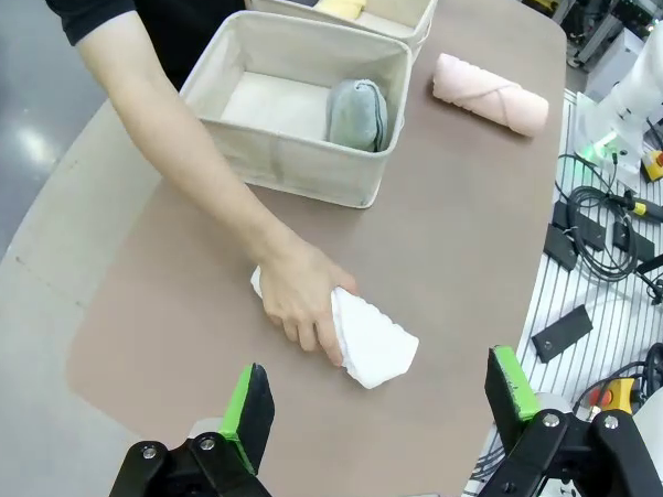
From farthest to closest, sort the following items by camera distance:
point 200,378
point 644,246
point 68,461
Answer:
1. point 68,461
2. point 644,246
3. point 200,378

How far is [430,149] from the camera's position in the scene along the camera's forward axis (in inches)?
24.96

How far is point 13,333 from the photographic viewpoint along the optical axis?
1251 mm

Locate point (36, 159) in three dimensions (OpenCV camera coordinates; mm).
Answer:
(-1410, -430, 1514)

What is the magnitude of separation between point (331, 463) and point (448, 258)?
335mm

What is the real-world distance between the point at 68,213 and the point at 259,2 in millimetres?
1357

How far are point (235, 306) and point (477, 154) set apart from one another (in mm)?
462

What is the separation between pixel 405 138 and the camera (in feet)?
2.08

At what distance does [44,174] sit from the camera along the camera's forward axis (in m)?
1.49

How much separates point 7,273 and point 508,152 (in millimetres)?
1865

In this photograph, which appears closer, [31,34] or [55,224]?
[55,224]

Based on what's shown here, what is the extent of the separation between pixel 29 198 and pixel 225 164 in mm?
1628

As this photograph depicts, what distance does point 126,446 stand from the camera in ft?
3.90

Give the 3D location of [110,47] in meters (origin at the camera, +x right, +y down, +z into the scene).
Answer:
(-0.255, -0.232, 0.372)

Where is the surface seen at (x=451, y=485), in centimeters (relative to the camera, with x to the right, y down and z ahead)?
(16.6, 32.8, 46.9)

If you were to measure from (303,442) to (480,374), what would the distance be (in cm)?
26.3

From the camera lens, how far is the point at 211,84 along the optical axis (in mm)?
535

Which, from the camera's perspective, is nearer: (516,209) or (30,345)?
(516,209)

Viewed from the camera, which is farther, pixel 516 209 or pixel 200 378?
pixel 516 209

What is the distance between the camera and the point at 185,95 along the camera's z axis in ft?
1.56

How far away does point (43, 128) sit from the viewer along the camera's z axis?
5.153ft

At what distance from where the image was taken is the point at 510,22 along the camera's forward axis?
2.571ft

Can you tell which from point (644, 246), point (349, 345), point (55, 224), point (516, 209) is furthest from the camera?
point (55, 224)
